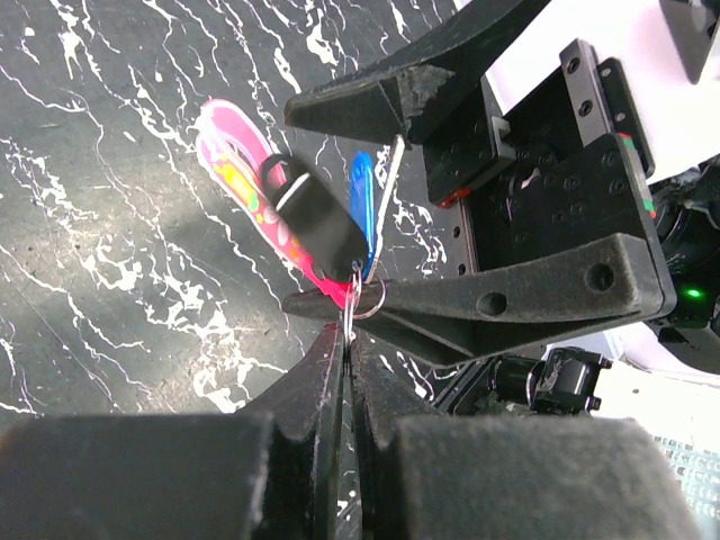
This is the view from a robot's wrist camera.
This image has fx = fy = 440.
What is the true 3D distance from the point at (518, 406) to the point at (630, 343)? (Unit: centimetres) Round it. 33 cm
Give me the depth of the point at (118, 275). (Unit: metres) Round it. 0.35 m
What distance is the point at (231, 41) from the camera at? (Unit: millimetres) 410 mm
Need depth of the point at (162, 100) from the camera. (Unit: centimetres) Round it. 38 cm
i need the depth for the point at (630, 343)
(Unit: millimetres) 770 mm
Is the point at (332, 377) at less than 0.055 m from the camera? Nope
